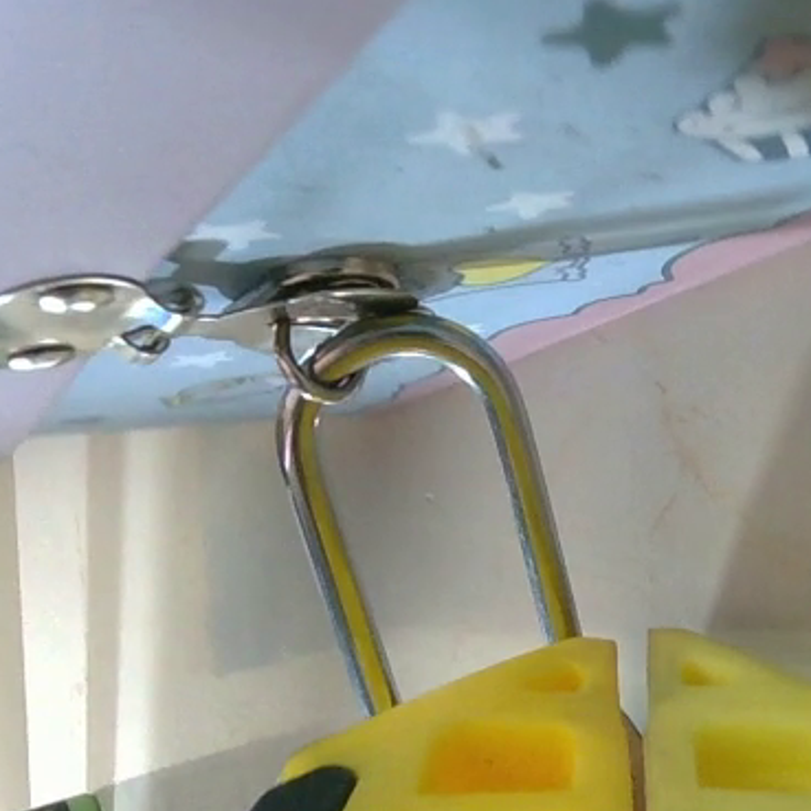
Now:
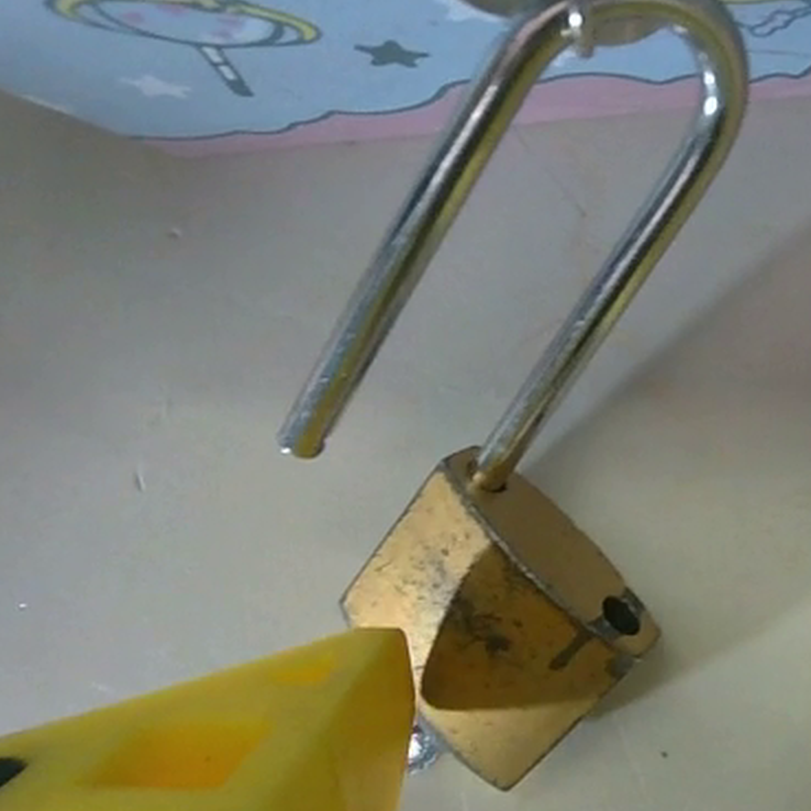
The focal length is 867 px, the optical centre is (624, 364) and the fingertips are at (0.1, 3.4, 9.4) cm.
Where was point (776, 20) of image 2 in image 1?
[571, 271]
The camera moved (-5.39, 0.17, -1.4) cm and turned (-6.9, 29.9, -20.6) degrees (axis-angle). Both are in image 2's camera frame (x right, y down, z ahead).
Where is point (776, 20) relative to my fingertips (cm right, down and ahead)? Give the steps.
Match in image 1: (571, 271)
Lens distortion: small
Without the rotation = (571, 271) rotated by (6.9, -29.9, 20.6) degrees = (126, 28)
Parallax in x = 126 - 776 = -650 px
Pixels from centre = 126 - 624 = -498 px
Depth = (focal length × move right - pixels from centre × move ahead) / parallax = (867 × (-5.39) - (-498) × (-1.4)) / (-650) = (-4673.13 - 697.2) / (-650) = -5370.33 / (-650) = 8.3 cm
Right of the camera = (x - centre x) × depth / focal length = (776 - 624) × 8.3 / 867 = 1.5 cm
Down from the camera = (y - centre y) × depth / focal length = (20 - 364) × 8.3 / 867 = -3.3 cm
From the fingertips = (right, down, depth) - fingertips = (1.5, -3.3, 8.3) - (0.1, 3.4, 9.4) = (1.4, -6.7, -1.1) cm
Would the fingertips close on that exact spot? no
